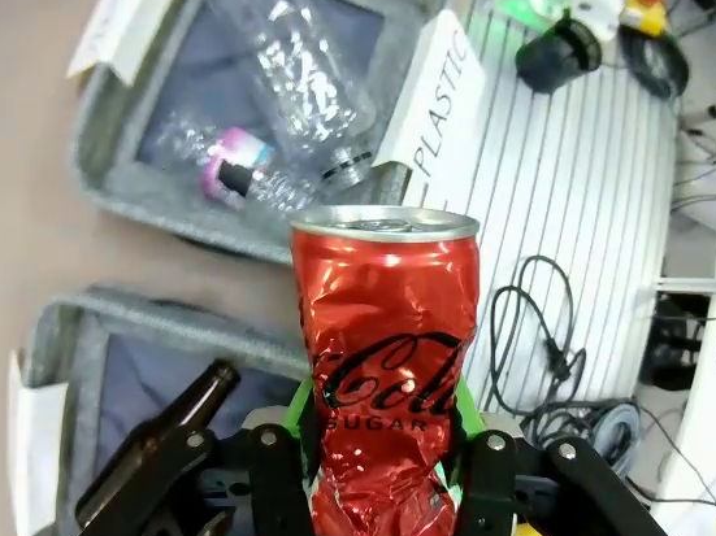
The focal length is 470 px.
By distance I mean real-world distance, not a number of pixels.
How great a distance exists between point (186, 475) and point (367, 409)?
1.91 inches

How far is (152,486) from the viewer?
9.0 centimetres

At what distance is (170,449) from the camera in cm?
10.2

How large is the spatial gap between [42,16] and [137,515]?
1.285ft

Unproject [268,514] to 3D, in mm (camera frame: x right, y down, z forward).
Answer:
(-18, 49, 84)

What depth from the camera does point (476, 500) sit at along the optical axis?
87mm

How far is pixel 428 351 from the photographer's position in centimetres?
11.3

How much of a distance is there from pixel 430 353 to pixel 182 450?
66 millimetres

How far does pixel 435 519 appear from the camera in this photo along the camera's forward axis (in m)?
0.118

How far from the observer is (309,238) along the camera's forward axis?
111mm

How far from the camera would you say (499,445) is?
10.6cm

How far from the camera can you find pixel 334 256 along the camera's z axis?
0.108 metres

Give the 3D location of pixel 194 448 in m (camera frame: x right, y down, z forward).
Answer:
(-0.040, 0.043, 0.103)

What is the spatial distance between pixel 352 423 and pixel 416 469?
0.86 inches

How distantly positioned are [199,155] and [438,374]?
0.268 metres

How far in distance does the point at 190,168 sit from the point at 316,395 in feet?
0.811

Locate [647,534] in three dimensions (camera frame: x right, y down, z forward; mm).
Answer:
(61, 55, 74)

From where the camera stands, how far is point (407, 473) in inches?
4.65
